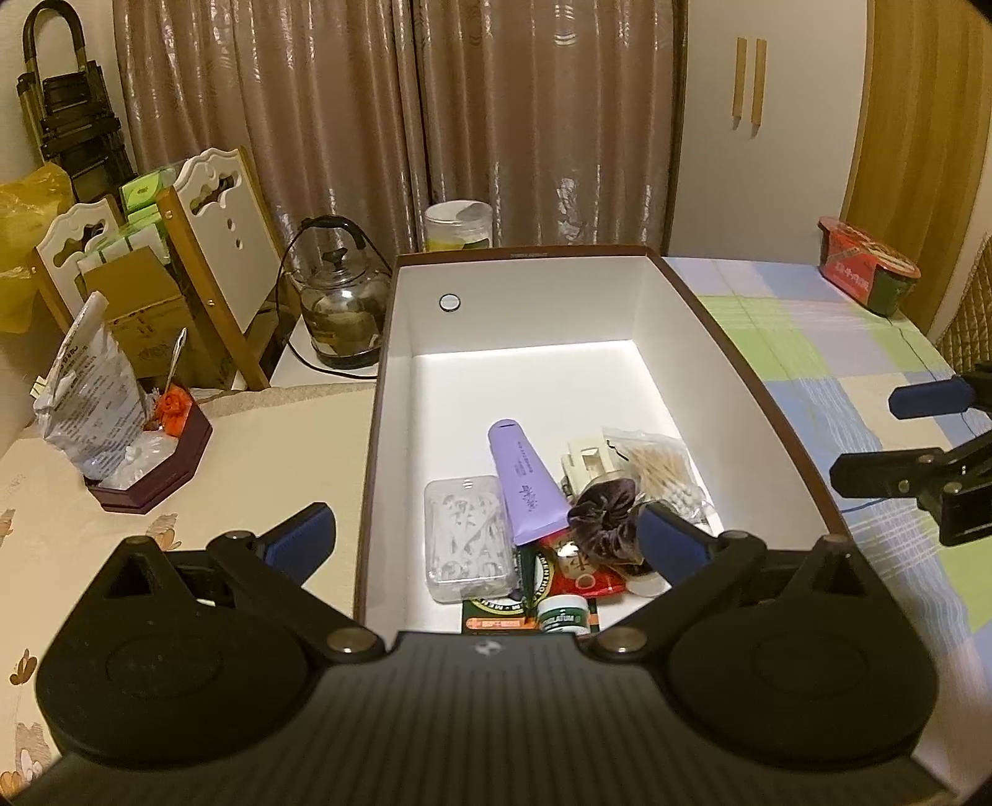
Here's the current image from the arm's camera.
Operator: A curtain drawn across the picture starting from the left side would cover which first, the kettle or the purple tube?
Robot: the kettle
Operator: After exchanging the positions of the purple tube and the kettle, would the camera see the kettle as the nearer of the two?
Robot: yes
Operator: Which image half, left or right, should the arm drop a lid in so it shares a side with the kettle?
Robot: left
